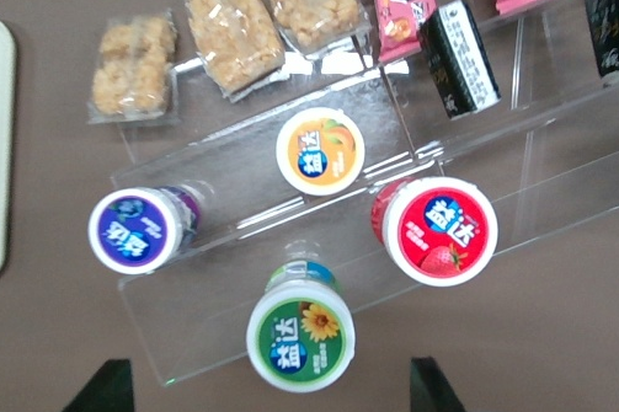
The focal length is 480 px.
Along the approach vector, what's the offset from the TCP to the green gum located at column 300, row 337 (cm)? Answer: Approximately 7.9 centimetres.
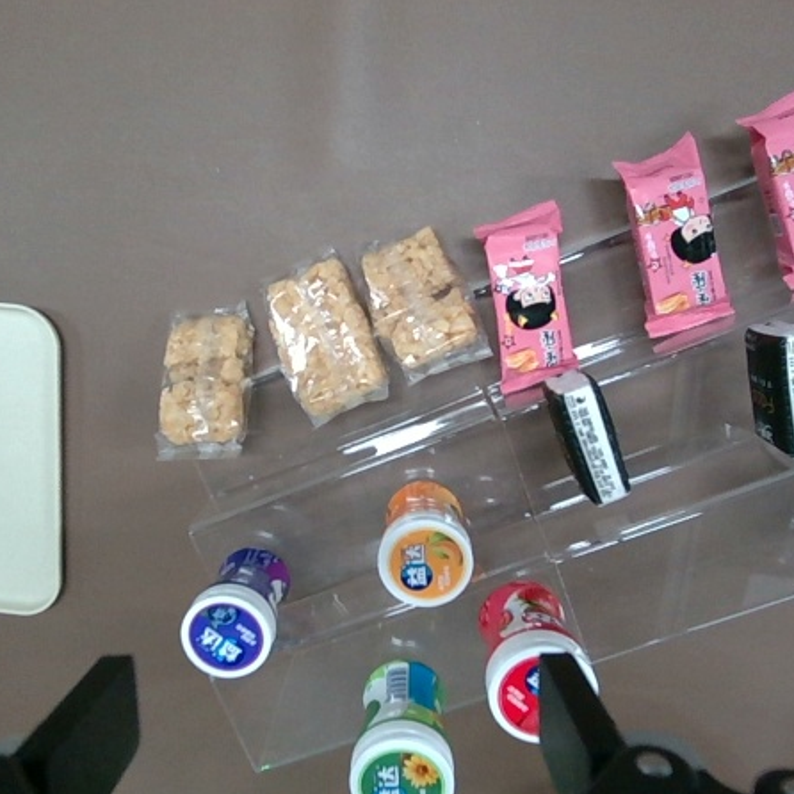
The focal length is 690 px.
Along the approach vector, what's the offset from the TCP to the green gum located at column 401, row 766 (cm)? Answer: Approximately 17.9 centimetres.
